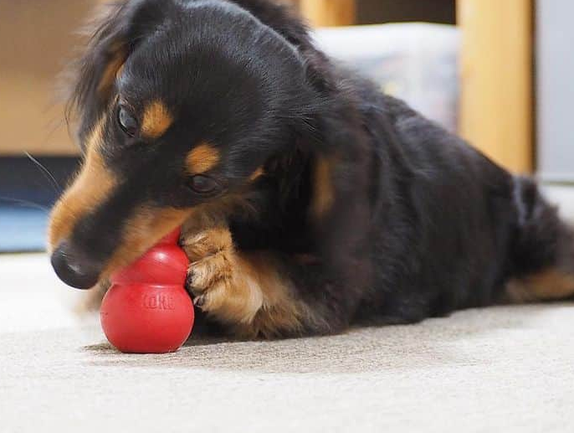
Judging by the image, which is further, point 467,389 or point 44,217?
point 44,217

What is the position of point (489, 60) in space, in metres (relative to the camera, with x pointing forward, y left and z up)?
(3.55, -0.62, 0.48)

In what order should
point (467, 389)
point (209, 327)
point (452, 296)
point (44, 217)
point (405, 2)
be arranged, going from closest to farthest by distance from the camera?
point (467, 389) < point (209, 327) < point (452, 296) < point (44, 217) < point (405, 2)

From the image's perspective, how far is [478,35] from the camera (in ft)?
11.7

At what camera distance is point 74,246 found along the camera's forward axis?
1.27 metres

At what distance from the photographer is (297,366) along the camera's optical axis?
4.08ft

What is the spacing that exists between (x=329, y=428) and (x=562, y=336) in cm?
69

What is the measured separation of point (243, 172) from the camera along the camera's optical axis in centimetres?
134

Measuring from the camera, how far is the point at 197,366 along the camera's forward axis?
1229mm

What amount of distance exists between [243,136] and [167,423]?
46 centimetres

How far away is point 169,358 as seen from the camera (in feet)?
4.20

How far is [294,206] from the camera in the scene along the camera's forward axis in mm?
1448

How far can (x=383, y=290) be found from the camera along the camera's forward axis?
159cm

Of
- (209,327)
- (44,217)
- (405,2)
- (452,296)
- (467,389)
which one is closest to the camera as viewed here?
(467,389)

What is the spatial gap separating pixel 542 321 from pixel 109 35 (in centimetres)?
75

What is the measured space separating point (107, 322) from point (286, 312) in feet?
0.77

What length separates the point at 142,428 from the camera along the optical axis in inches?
36.3

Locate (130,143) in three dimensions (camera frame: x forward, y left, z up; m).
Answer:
(1.31, 0.18, 0.08)

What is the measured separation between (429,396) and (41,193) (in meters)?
3.09

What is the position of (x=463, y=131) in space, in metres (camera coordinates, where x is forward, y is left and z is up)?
(3.63, -0.55, 0.26)

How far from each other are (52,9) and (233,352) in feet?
7.75

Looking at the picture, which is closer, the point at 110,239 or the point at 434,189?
the point at 110,239

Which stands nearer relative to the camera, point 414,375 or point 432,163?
point 414,375
